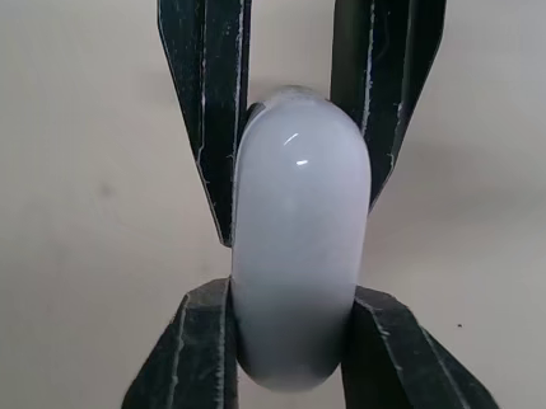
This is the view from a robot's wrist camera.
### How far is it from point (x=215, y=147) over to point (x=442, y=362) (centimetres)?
Estimated: 5.2 cm.

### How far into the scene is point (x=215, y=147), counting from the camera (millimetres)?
It's roughly 91 mm from the lens.

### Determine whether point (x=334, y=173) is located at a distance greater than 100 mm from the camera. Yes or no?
No.

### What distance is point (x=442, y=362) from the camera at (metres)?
I'd estimate 0.068 m.

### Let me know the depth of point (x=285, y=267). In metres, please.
Roughly 0.075 m.

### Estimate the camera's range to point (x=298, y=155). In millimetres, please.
That's 75 mm.

